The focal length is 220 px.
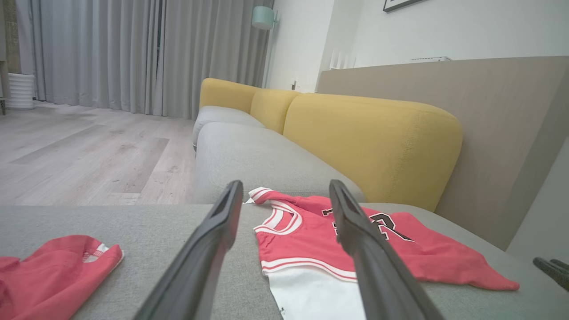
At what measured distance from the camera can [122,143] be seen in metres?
1.728

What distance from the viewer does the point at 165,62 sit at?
2.972 m

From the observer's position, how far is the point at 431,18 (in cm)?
122.4

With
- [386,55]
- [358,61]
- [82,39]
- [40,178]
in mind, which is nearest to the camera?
[40,178]

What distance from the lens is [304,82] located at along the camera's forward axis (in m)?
2.106

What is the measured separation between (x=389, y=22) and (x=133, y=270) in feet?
6.431

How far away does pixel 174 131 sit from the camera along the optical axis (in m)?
2.406

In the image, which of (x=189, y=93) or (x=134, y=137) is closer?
(x=134, y=137)

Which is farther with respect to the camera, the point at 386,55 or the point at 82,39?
the point at 82,39

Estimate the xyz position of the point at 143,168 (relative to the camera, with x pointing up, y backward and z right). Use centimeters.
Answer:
(0.9, -136.0, -88.9)

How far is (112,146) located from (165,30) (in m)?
2.134

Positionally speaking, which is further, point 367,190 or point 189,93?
point 189,93

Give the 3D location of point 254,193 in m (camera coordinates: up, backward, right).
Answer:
(-0.050, -0.461, -0.063)

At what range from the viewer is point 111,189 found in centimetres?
106.8

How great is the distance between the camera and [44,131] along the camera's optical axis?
163.1 centimetres

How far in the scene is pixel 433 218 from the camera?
580 millimetres

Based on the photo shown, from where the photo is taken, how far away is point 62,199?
2.945 ft

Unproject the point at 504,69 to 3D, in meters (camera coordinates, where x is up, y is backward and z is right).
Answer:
(0.349, -0.706, 0.759)

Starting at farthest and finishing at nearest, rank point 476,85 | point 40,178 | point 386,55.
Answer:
point 386,55 > point 40,178 > point 476,85

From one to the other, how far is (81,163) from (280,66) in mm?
2280

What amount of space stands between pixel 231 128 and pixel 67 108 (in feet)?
8.653

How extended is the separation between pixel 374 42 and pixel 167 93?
2804mm

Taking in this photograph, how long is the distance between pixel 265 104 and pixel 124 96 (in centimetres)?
221.0
